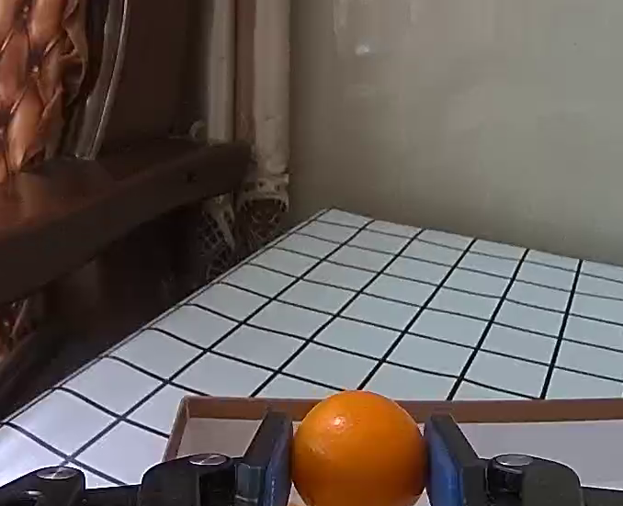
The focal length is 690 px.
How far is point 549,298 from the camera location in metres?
0.48

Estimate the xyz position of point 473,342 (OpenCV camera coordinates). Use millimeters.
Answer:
(101, 56, 419)

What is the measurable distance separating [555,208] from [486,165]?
73 mm

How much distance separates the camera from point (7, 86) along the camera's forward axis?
53.6 cm

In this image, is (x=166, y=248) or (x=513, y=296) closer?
(x=513, y=296)

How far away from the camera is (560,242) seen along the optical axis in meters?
0.59

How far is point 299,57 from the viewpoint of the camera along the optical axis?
0.66 metres

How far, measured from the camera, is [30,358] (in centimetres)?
50.5

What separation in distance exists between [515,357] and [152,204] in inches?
11.09

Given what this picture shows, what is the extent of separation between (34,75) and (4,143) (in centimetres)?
6.2

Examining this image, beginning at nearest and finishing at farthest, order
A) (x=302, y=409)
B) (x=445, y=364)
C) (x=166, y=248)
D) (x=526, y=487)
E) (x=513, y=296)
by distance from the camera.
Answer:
(x=526, y=487) < (x=302, y=409) < (x=445, y=364) < (x=513, y=296) < (x=166, y=248)

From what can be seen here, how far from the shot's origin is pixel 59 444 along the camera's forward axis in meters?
0.31

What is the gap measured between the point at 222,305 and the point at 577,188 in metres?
0.33

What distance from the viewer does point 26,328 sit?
0.53 meters

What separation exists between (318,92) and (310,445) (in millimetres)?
558

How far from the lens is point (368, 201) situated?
2.200ft

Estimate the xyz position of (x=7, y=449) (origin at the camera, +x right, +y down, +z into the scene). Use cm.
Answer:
(-14.7, 9.3, 29.8)

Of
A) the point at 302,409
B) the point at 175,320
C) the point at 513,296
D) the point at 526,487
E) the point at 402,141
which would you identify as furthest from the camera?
the point at 402,141

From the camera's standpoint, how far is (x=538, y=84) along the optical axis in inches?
22.16

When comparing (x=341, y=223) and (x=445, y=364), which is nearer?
(x=445, y=364)

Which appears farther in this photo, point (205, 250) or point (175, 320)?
point (205, 250)

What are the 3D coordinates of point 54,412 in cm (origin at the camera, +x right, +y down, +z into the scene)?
(-13.3, 8.1, 33.1)

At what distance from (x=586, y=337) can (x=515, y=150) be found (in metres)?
0.22
